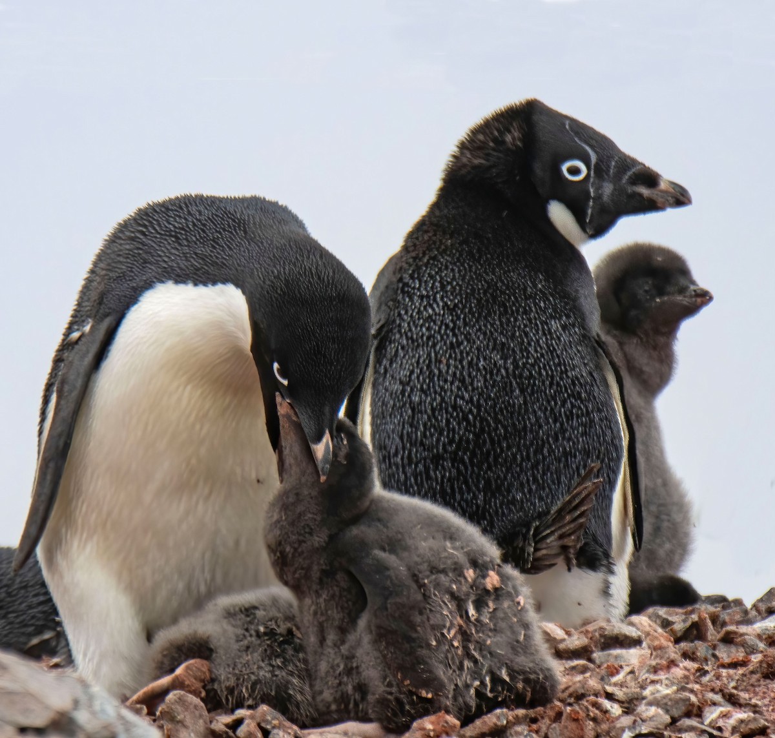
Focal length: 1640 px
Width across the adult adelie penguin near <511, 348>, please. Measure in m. ~0.20 m
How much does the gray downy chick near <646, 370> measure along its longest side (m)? ~0.39 m
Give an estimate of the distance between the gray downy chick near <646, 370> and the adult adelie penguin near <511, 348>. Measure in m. ~0.38 m
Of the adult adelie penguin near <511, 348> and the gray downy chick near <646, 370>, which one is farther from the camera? the gray downy chick
